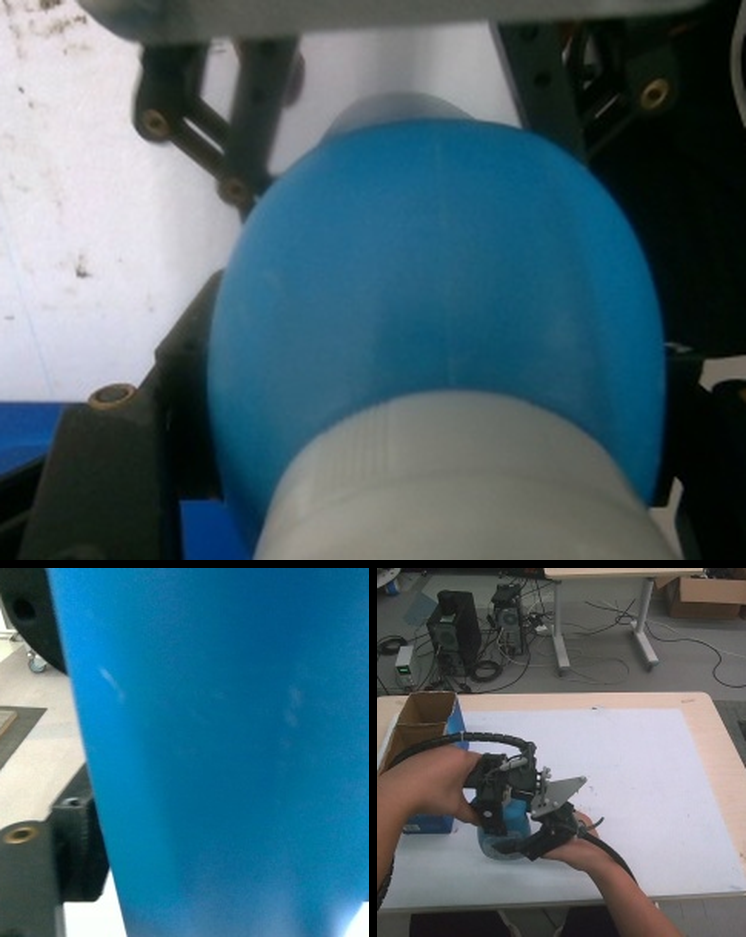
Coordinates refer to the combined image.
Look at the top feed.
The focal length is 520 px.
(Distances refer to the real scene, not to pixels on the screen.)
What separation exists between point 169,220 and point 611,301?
0.801 feet

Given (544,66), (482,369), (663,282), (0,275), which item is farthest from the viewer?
(663,282)

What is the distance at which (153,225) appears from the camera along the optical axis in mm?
269

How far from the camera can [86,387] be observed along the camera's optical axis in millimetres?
305

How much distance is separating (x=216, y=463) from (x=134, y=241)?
0.223 m

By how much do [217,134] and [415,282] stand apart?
71 mm

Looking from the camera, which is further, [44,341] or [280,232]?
[44,341]

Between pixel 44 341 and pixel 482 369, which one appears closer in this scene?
pixel 482 369

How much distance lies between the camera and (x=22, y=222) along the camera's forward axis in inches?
10.64

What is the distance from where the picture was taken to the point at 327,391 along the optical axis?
0.066 meters

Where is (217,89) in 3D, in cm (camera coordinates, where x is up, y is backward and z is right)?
(9.2, -24.5, -7.5)

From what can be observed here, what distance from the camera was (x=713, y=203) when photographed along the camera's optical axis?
1.145ft

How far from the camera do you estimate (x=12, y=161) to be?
259 mm

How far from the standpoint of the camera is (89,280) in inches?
11.05

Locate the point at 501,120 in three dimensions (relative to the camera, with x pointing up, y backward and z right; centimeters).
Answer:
(7.6, -24.8, 6.1)

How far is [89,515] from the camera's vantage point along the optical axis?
53 millimetres

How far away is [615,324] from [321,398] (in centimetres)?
4.0
